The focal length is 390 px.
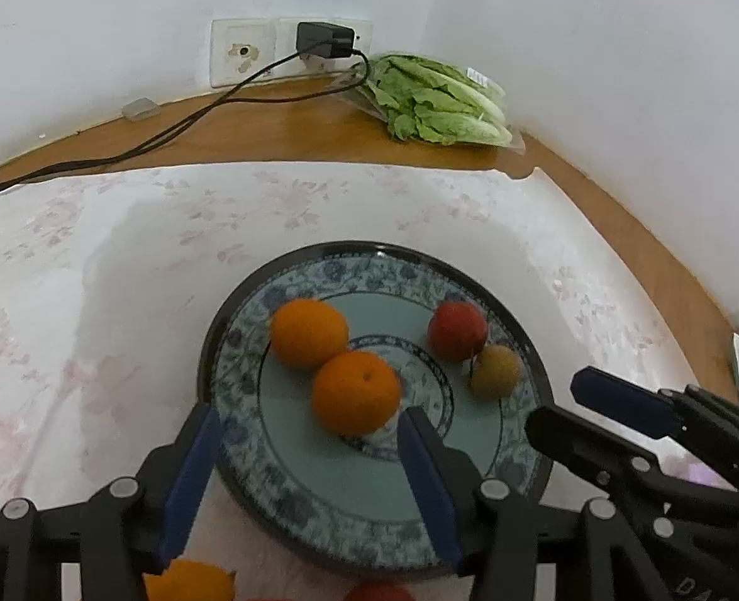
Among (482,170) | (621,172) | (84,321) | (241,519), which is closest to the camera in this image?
(241,519)

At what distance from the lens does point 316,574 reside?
0.121 metres

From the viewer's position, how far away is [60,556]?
0.049 meters

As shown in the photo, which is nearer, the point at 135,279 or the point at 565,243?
the point at 135,279

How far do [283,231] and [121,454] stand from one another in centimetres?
16.3

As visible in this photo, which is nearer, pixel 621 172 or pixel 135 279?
pixel 135 279

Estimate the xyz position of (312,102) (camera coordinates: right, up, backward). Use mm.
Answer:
(-59, 235, -411)

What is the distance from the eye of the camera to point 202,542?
11.6 cm

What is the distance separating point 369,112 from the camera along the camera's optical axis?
1.276 ft

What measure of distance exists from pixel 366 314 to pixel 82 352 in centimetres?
15.0

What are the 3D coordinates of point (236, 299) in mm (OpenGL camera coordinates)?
(-62, 1, -174)

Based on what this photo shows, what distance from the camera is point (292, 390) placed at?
0.166m

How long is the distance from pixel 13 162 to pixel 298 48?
0.366 meters

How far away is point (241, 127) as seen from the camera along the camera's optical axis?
0.336 metres

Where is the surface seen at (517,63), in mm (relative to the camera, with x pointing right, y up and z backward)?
(258, 382, -511)

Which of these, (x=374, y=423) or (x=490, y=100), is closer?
(x=374, y=423)

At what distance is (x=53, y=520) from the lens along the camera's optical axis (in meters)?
0.053

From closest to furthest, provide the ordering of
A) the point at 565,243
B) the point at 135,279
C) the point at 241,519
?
the point at 241,519
the point at 135,279
the point at 565,243

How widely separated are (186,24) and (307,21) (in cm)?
16.9

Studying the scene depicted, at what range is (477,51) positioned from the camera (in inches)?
21.39

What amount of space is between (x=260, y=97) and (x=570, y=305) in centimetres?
38.8

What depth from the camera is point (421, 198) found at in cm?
30.7

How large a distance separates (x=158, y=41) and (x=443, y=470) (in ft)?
1.447
